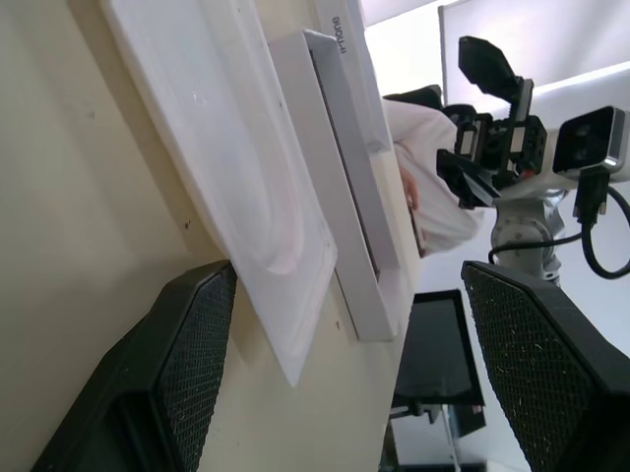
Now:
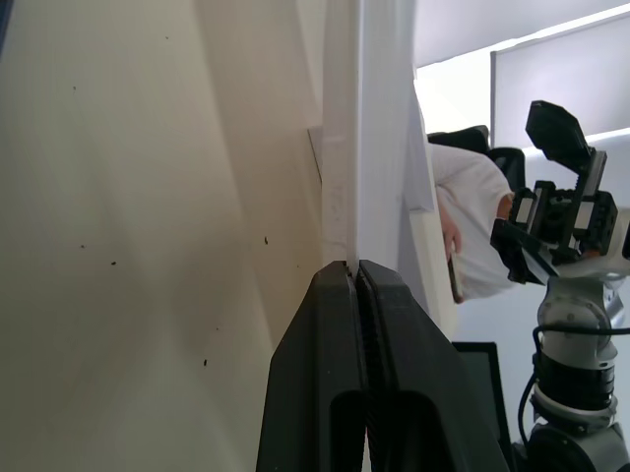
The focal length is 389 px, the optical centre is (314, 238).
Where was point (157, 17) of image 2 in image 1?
out of view
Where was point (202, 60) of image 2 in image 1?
out of view
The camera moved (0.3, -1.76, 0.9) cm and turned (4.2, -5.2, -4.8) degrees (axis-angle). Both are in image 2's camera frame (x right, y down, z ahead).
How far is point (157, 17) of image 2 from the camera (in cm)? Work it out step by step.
Same point in image 1: out of view, so can't triangulate
Depth by eye ≈ 14.9 cm
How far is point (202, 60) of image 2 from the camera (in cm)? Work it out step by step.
Same point in image 1: out of view, so can't triangulate
Depth by eye ≈ 17.2 cm
